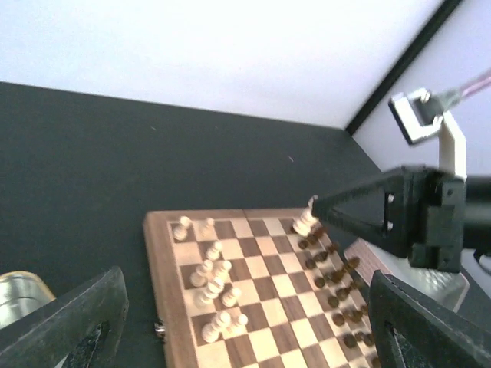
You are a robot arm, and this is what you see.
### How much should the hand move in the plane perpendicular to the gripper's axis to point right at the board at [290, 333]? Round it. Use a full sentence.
To center the board on the tool axis, the gripper moves 0.05m right and 0.24m down.

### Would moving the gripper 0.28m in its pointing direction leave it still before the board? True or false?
false

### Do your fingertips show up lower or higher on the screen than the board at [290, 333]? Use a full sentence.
The fingertips are higher in the shot.

